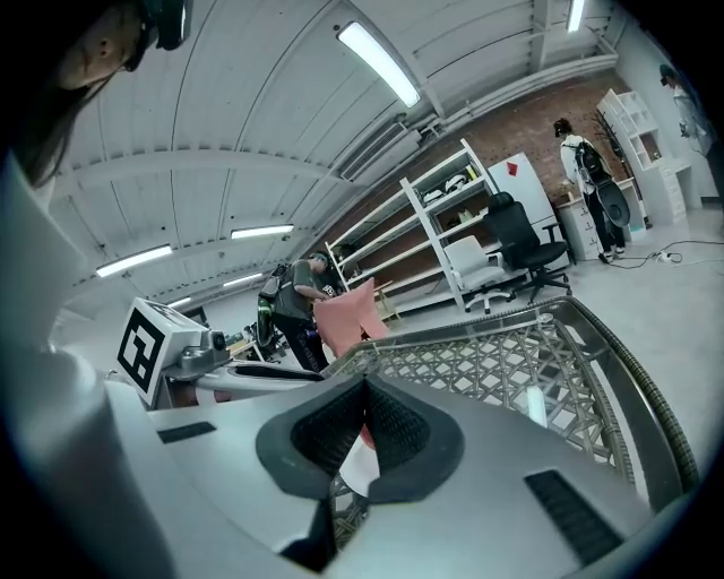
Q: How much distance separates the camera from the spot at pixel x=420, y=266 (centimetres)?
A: 308 cm
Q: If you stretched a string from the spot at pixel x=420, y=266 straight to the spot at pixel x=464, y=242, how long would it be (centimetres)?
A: 112 cm
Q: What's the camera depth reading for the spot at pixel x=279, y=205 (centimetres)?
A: 287 cm
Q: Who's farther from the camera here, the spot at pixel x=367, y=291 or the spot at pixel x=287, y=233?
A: The spot at pixel x=287, y=233
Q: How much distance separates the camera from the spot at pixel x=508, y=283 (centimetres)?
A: 193 cm
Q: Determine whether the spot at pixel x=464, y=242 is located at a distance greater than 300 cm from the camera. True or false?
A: False
